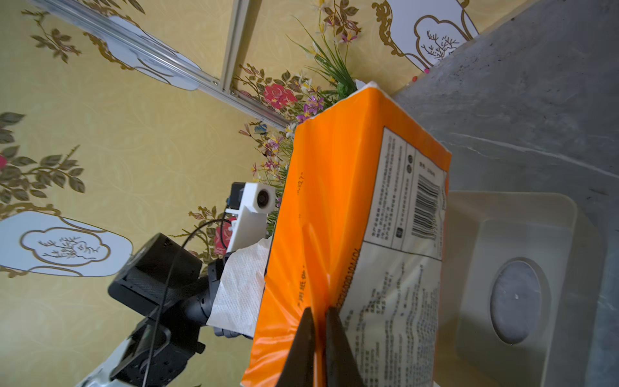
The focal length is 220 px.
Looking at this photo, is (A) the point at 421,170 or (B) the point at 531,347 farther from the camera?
(B) the point at 531,347

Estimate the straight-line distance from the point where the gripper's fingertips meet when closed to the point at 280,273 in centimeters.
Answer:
2.9

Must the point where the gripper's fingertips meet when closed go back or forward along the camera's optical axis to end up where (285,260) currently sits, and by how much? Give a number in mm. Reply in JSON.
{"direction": "forward", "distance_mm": 18}

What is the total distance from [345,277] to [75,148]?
839mm

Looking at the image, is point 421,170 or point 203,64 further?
point 203,64

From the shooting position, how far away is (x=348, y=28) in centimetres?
48.9

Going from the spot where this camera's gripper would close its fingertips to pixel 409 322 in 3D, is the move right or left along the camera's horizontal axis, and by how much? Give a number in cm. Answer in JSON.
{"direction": "right", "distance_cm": 4.7}

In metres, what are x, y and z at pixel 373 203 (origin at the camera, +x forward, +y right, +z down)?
(0.101, 0.027, 0.004)

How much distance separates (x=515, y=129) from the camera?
0.972 feet

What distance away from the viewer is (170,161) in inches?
27.41

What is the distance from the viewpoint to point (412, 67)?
1.739 feet

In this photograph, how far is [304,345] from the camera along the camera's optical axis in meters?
0.071

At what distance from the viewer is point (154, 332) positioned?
25.0cm

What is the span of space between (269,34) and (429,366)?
652 mm

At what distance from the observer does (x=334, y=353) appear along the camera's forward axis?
68 millimetres

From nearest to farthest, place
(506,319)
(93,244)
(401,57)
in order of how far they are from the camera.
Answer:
(506,319), (401,57), (93,244)

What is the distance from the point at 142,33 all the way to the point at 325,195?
82.7 cm

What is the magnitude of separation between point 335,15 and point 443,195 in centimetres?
49.5

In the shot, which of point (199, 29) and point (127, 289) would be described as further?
point (199, 29)

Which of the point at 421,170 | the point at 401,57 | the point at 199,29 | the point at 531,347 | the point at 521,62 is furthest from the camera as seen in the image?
the point at 199,29

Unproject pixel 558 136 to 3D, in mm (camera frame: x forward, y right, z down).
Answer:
(255, 286, -63)

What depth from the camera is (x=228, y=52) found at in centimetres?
59.5

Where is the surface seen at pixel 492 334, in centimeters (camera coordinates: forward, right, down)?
(24.9, 20.2, 15.0)

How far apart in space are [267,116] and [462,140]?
64.7 cm

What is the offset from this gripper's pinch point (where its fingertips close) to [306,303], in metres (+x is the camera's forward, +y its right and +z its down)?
(-0.002, -0.005, -0.007)

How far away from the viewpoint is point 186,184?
718 mm

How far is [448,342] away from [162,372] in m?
0.352
